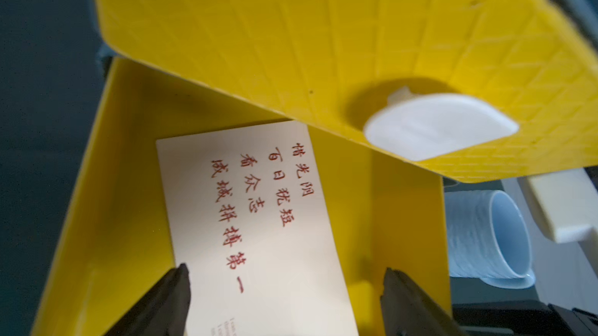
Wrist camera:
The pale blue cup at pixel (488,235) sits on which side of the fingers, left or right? right
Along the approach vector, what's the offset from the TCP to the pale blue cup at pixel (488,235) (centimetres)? approximately 14.2 centimeters
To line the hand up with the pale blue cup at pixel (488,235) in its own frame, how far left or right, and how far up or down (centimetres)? right: 21.8 centimeters, down: 12.3 centimeters
